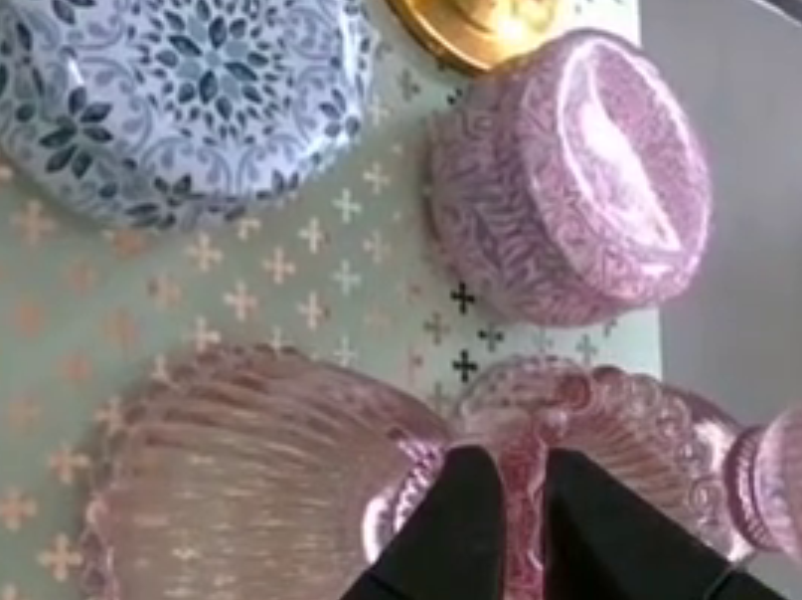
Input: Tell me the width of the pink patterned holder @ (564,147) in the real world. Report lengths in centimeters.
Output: Approximately 6.4 cm
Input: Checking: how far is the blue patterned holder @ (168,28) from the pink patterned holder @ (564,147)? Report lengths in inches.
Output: Approximately 3.3 in
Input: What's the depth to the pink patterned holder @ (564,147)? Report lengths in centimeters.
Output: Approximately 19.6 cm
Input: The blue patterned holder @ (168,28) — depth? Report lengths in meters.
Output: Approximately 0.145 m
